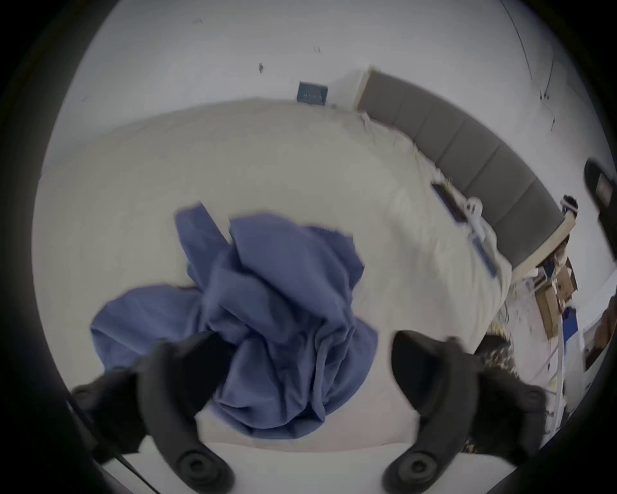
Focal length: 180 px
Q: Does point (x=257, y=132) lie beyond 1000 mm of the camera? Reply YES or NO.
A: NO
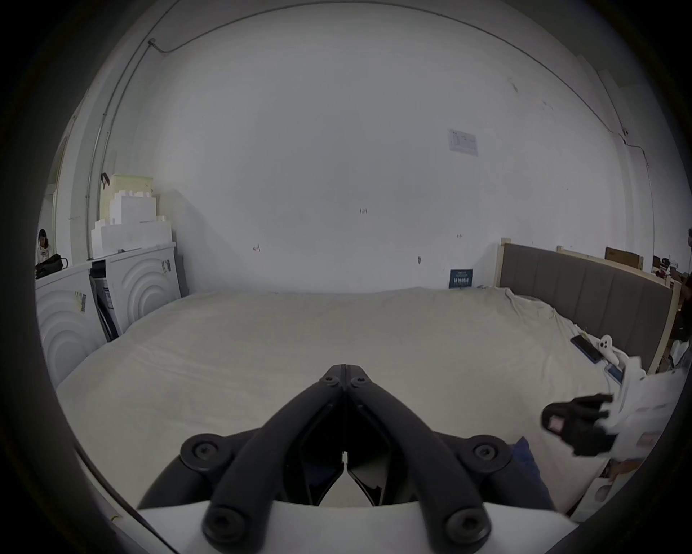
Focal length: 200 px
Q: Does point (x=356, y=226) lie beyond 500 mm of the camera? Reply YES or NO.
A: YES
